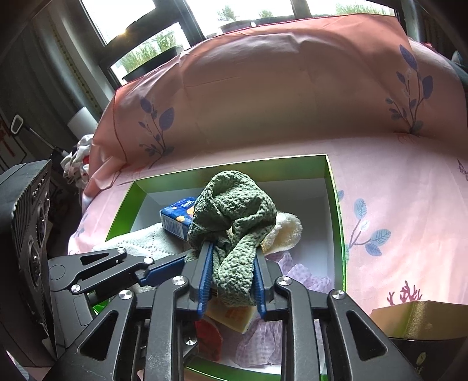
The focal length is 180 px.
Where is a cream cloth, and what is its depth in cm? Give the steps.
Position in the image: (287, 231)
Endpoints: (274, 253), (294, 215)
Span in the image = sqrt((294 - 274)^2 + (253 - 215)^2) = 43 px
Physical span ≈ 4.1 cm
Depth = focal length * physical span / span in the image = 180 * 4.1 / 43 = 17.2 cm
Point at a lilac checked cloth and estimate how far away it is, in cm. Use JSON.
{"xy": [304, 278], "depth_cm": 13.3}
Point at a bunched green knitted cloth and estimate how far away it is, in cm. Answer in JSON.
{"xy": [234, 211], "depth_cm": 11.3}
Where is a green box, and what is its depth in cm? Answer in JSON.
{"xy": [333, 205], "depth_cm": 13.7}
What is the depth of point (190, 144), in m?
0.40
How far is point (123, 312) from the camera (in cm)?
5.4
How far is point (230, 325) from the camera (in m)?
0.11
